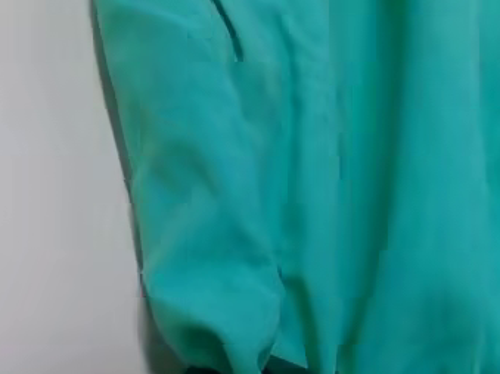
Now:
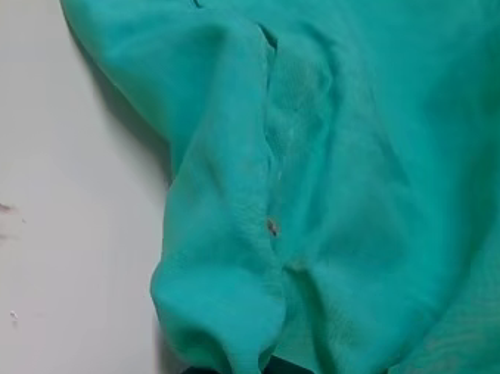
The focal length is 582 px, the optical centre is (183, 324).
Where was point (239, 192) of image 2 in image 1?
moved
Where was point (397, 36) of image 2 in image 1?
out of view
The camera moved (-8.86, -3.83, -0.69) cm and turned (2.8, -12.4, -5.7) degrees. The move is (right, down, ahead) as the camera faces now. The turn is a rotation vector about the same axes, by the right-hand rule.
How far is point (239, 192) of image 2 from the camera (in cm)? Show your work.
Match in image 1: it moved, so can't triangulate
Depth by eye ≈ 9.9 cm
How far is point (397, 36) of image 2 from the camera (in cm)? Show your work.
Match in image 1: out of view, so can't triangulate
Depth by eye ≈ 13.3 cm
